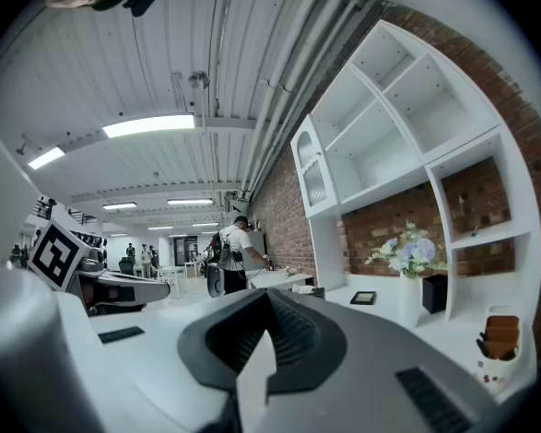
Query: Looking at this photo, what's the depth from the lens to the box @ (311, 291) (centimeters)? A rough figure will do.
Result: 62
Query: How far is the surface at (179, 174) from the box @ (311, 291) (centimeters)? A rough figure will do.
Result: 325
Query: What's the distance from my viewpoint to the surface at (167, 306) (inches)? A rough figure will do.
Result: 81
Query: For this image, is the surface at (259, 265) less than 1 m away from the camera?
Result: no
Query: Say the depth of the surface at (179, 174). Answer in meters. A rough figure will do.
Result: 2.64
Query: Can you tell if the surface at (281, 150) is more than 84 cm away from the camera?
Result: yes
